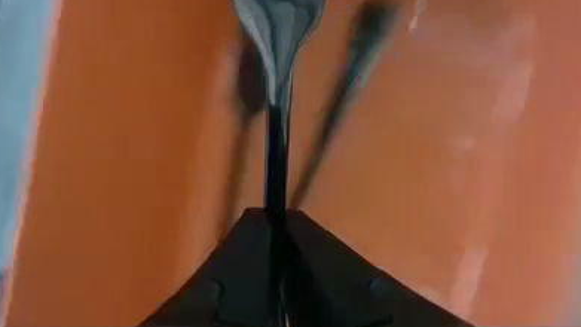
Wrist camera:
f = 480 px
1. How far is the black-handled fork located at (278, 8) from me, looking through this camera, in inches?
From the lens, the black-handled fork located at (278, 8) is about 3.8 inches away.
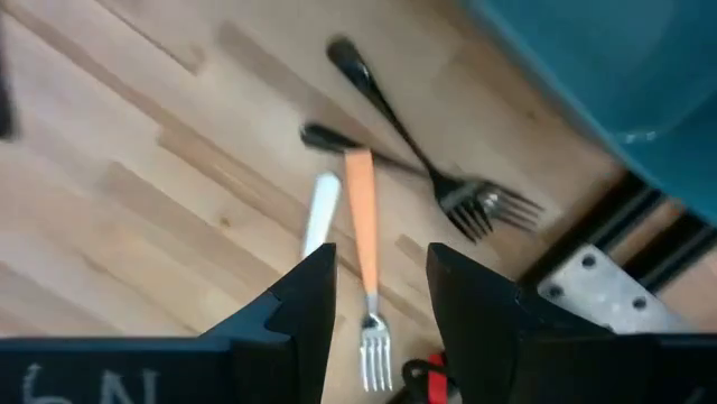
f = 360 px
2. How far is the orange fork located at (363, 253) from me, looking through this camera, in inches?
From the lens, the orange fork located at (363, 253) is about 11.0 inches away.
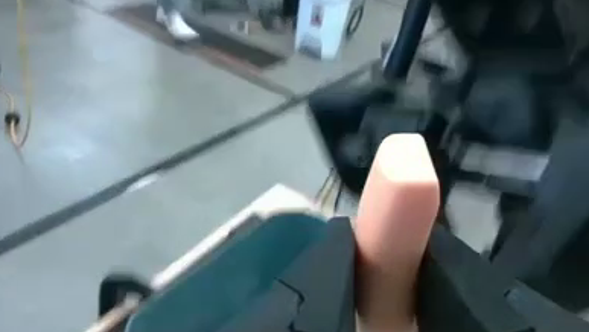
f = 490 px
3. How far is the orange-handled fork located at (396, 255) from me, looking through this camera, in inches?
From the lens, the orange-handled fork located at (396, 255) is about 3.5 inches away.
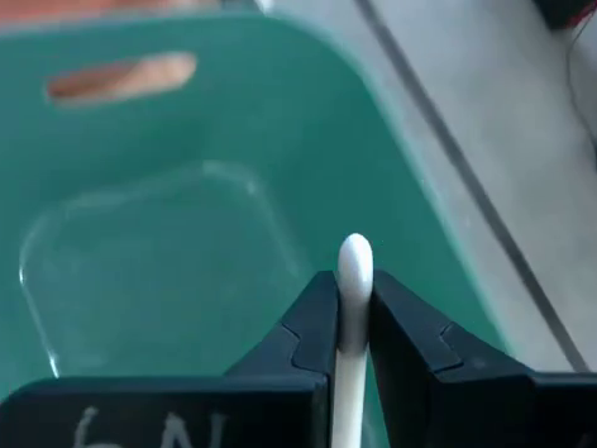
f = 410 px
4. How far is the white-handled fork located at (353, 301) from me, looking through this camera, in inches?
From the lens, the white-handled fork located at (353, 301) is about 3.8 inches away.
